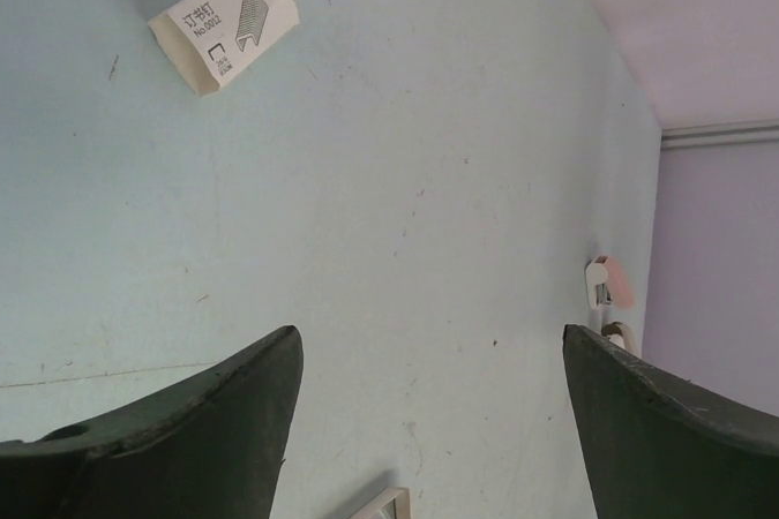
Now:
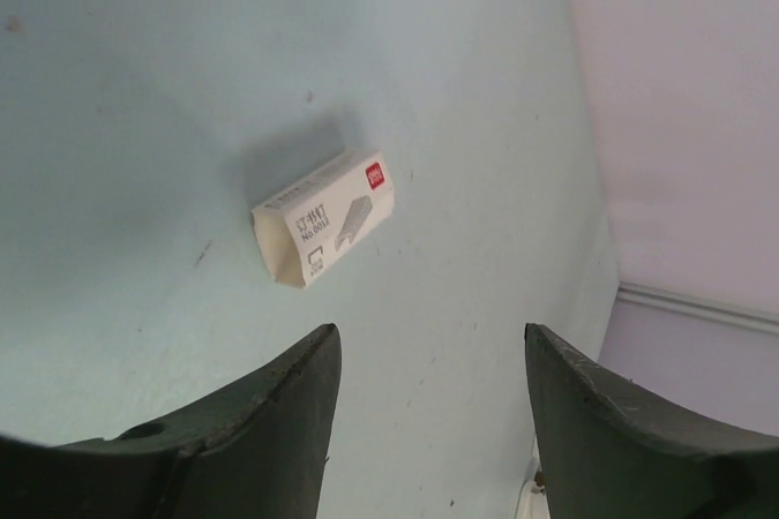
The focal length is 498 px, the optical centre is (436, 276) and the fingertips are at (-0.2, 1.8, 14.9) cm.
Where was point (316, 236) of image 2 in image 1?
[210, 32]
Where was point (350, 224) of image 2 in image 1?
[247, 24]
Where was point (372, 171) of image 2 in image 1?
out of view
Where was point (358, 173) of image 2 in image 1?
out of view
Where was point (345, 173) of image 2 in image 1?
out of view
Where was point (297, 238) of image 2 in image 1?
[188, 33]
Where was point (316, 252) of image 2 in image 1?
[216, 48]
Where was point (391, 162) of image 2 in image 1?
out of view
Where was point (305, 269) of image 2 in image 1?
[211, 67]
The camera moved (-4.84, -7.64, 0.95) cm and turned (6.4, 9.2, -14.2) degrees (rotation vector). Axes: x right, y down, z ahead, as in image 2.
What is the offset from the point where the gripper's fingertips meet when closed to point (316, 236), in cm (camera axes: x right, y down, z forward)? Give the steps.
Same point in image 1: (210, 32)
Lens distortion: small
Without the rotation = (210, 32) rotated by (-6.4, -9.2, 14.2) degrees = (186, 23)
Shift in y = 23 − 236 = -213 px
Pixels from centre = 23 − 276 = -253 px
Depth = (focal length × move down − pixels from centre × move ahead) / shift = (498 × (-7.64) − (-253) × 0.95) / (-213) = (-3804.72 − (-240.35)) / (-213) = -3564.37 / (-213) = 16.7 cm
Right of the camera = (x − centre x) × depth / focal length = (316 − 436) × 16.7 / 498 = -4.0 cm
Down from the camera = (y − centre y) × depth / focal length = (236 − 276) × 16.7 / 498 = -1.3 cm
Offset = (right, down, depth) − fingertips = (-4.0, -1.3, 16.7) − (-0.2, 1.8, 14.9) = (-3.8, -3.1, 1.8) cm
Between the fingers? no
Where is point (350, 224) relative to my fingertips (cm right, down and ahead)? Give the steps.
Same point in image 1: (247, 24)
Lens distortion: small
Without the rotation = (247, 24) rotated by (-6.4, -9.2, 14.2) degrees = (227, 28)
Shift in y = 28 − 224 = -196 px
Pixels from centre = 28 − 276 = -248 px
Depth = (focal length × move down − pixels from centre × move ahead) / shift = (498 × (-7.64) − (-248) × 0.95) / (-196) = (-3804.72 − (-235.6)) / (-196) = -3569.12 / (-196) = 18.2 cm
Right of the camera = (x − centre x) × depth / focal length = (350 − 436) × 18.2 / 498 = -3.1 cm
Down from the camera = (y − centre y) × depth / focal length = (224 − 276) × 18.2 / 498 = -1.9 cm
Offset = (right, down, depth) − fingertips = (-3.1, -1.9, 18.2) − (-0.2, 1.8, 14.9) = (-2.9, -3.7, 3.3) cm
Between the fingers? no
